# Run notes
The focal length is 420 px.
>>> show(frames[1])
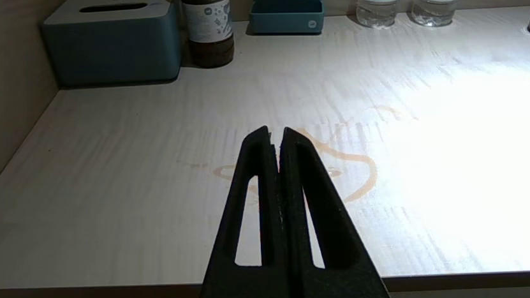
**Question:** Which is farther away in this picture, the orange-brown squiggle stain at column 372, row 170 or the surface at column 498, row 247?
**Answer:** orange-brown squiggle stain at column 372, row 170

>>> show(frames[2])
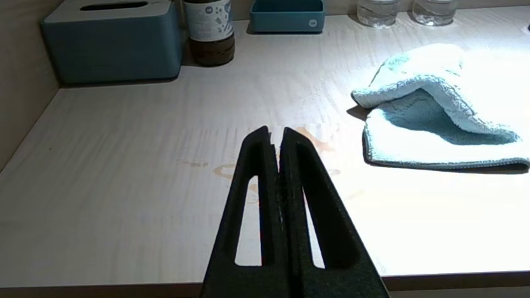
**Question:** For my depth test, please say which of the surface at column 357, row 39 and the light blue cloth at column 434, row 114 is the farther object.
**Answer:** surface at column 357, row 39

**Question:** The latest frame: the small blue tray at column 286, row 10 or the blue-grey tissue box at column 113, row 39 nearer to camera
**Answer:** blue-grey tissue box

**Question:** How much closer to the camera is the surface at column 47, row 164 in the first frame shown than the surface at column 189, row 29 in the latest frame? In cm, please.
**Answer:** 13.4

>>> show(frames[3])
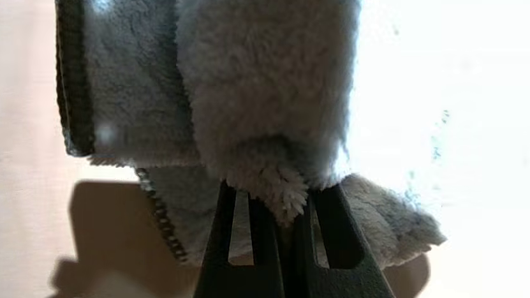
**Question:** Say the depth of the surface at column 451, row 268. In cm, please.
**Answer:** 16.9

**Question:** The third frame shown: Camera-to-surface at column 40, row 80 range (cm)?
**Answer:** 14.4

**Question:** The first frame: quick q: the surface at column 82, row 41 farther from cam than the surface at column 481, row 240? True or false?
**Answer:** true

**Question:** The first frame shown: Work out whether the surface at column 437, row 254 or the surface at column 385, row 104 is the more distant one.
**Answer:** surface at column 385, row 104

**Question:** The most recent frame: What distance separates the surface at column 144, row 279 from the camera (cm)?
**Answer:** 16.6

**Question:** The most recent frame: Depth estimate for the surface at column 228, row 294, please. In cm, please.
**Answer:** 7.8

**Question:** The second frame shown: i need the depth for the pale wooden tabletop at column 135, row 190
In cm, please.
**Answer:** 39.1

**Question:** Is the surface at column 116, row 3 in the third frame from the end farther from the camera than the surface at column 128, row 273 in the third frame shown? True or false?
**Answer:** true

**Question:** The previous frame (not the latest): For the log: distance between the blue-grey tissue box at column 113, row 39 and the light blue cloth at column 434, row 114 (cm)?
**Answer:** 38.3

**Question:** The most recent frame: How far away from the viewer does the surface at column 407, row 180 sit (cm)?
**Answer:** 14.4

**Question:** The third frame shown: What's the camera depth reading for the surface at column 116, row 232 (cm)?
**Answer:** 16.0

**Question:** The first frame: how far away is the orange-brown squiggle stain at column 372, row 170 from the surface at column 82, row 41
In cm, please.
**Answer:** 38.1

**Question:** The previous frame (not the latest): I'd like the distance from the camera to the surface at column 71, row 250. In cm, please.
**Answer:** 33.5

